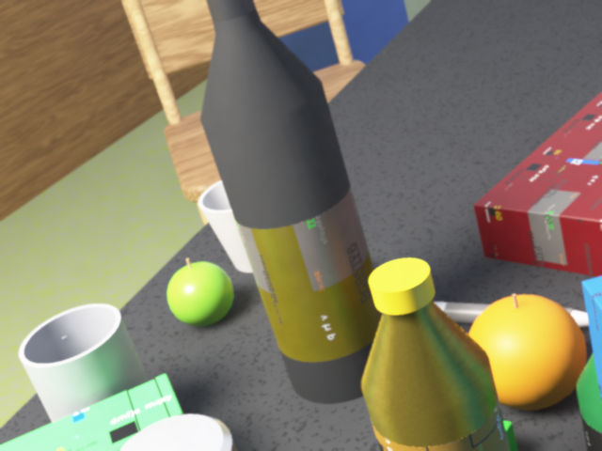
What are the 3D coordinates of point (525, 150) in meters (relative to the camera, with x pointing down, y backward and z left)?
(-0.081, -1.003, -0.242)

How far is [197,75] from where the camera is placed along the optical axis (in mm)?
3801

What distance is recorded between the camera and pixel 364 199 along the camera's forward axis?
1.00 meters

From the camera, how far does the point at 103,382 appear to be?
661 millimetres

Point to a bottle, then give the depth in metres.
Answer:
(427, 371), 0.450 metres

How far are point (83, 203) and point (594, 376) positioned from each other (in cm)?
263.2

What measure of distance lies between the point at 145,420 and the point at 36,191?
2.66 m

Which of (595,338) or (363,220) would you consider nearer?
(595,338)

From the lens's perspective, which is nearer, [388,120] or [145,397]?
[145,397]

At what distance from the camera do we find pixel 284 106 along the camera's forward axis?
1.987ft

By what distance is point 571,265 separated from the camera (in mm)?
770

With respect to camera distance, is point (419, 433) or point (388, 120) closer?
point (419, 433)

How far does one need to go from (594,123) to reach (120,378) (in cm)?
50.6

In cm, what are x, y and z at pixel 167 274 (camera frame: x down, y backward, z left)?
(5.2, -97.5, 13.9)

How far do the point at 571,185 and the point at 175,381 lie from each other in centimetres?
37.6

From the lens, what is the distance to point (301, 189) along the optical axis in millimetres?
628

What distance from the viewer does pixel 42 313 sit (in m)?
2.36

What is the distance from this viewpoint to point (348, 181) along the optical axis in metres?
0.67
